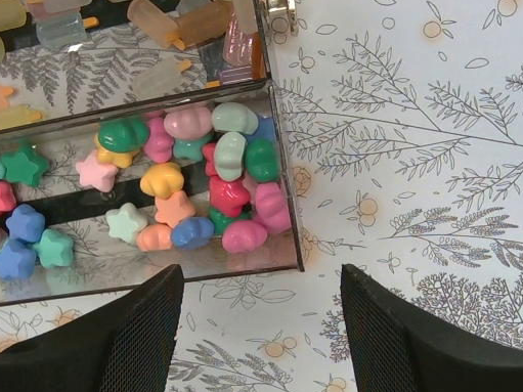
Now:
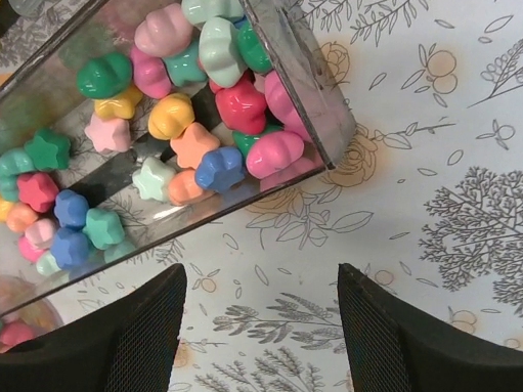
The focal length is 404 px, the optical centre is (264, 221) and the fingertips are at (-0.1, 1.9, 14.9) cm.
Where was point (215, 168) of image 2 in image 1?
[193, 233]
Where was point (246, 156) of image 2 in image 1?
[221, 231]
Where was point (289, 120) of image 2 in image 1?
[269, 220]
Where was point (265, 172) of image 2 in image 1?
[235, 249]
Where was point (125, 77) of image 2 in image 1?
[141, 142]
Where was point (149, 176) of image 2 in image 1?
[125, 220]
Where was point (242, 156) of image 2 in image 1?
[214, 228]
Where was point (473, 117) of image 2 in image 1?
[378, 246]
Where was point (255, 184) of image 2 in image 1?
[216, 252]
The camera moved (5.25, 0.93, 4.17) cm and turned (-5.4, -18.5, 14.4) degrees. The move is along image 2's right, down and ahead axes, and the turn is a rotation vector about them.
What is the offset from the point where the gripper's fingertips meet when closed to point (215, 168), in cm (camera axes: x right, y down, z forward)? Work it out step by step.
In image 1: (193, 233)
Lens distortion: small
Corrected for the turn = (193, 233) rotated by (5.4, 18.5, -14.4) degrees = (324, 196)
Shift in x = 324 - 215 = 109 px
Pixels from centre = 324 - 264 = 60 px
Depth = (focal length · move right - pixels from centre · move ahead) / shift = (404 · 5.25 - 60 · 4.17) / 109 = (2121 - 250.2) / 109 = 1870.8 / 109 = 17.2 cm
Right of the camera = (x - centre x) · depth / focal length = (215 - 264) · 17.2 / 404 = -2.1 cm
Down from the camera = (y - centre y) · depth / focal length = (168 - 221) · 17.2 / 404 = -2.3 cm
Offset = (right, down, depth) - fingertips = (-2.1, -2.3, 17.2) - (-0.1, 1.9, 14.9) = (-2.0, -4.2, 2.3) cm
Would the fingertips close on that exact spot? no
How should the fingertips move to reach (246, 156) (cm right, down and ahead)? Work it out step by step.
In image 1: (221, 231)
Lens distortion: small
Corrected for the turn = (221, 231) rotated by (5.4, 18.5, -14.4) degrees = (351, 187)
Shift in x = 351 - 246 = 105 px
Pixels from centre = 351 - 264 = 87 px
Depth = (focal length · move right - pixels from centre · move ahead) / shift = (404 · 5.25 - 87 · 4.17) / 105 = (2121 - 362.79) / 105 = 1758.21 / 105 = 16.7 cm
Right of the camera = (x - centre x) · depth / focal length = (246 - 264) · 16.7 / 404 = -0.7 cm
Down from the camera = (y - centre y) · depth / focal length = (156 - 221) · 16.7 / 404 = -2.7 cm
Offset = (right, down, depth) - fingertips = (-0.7, -2.7, 16.7) - (-0.1, 1.9, 14.9) = (-0.6, -4.6, 1.8) cm
Would the fingertips close on that exact spot? no
